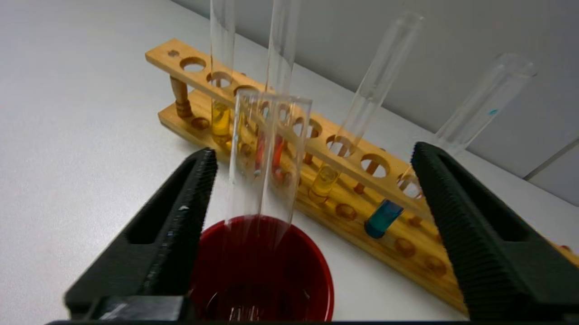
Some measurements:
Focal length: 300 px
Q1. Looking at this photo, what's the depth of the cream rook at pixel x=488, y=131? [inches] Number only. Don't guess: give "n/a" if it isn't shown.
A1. n/a

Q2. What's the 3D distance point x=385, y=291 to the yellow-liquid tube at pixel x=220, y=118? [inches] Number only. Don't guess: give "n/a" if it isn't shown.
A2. 8.4

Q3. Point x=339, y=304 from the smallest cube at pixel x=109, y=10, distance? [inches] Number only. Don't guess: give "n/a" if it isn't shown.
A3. n/a

